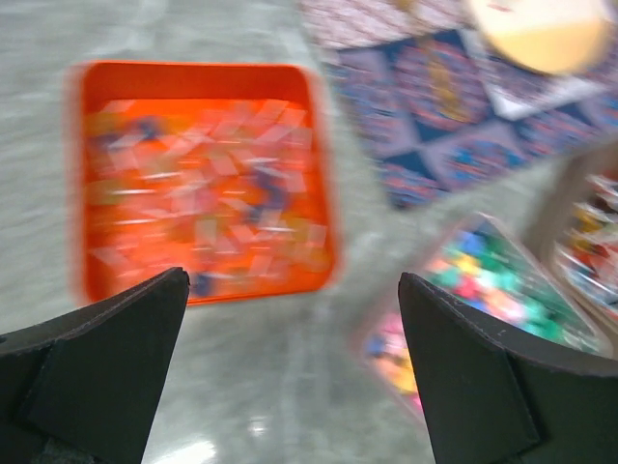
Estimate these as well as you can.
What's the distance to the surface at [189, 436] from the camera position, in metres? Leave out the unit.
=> 0.293
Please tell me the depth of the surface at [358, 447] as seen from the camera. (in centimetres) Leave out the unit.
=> 32.0
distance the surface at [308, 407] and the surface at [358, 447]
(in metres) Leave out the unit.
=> 0.056
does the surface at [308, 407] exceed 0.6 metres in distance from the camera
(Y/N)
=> N
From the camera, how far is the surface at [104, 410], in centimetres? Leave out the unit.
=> 9.0
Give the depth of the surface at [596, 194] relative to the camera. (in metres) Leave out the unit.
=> 0.417
